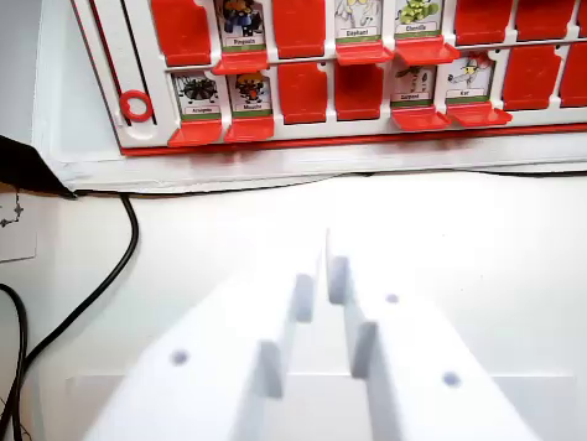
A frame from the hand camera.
### Next: the spot at pixel (530, 8) or the spot at pixel (3, 65), which is closer to the camera?
The spot at pixel (530, 8), by the look of it.

### The game board at (375, 35) is how far from the camera?
The camera is 9.1 inches from the game board at (375, 35).

### Depth to the spot at pixel (466, 136), please.
It's roughly 10.5 inches from the lens.

### Not the pixel distance, the real one: how far is the game board at (375, 35) from the spot at pixel (99, 291)?
Best guess: 8.7 inches.

### What's the camera depth reading for the spot at pixel (10, 415)?
Looks like 10.3 inches.

### Does the gap between the lens and the spot at pixel (99, 291) exceed 4 inches?
yes

